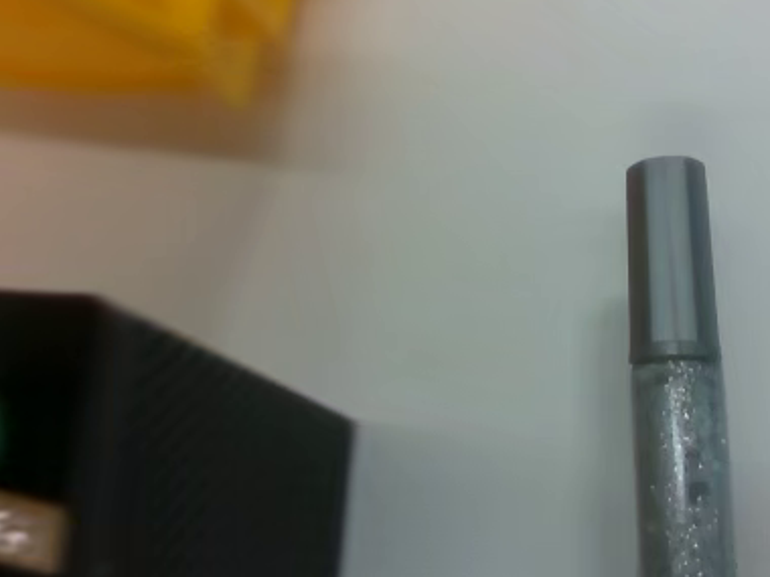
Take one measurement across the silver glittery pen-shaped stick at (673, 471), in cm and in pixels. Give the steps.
Real size: about 1.4 cm
Edges: (636, 474), (727, 469)
Size in the image = sqrt((727 - 636)^2 + (474 - 469)^2) = 91 px
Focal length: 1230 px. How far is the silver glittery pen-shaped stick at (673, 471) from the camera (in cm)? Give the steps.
Distance = focal length * real size / size in the image = 1230 * 1.4 / 91 = 18.9 cm
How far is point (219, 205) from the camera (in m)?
0.244
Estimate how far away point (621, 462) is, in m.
0.217
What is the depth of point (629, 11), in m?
0.233
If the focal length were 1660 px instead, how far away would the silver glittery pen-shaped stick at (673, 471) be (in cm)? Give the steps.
Distance = focal length * real size / size in the image = 1660 * 1.4 / 91 = 25.5 cm
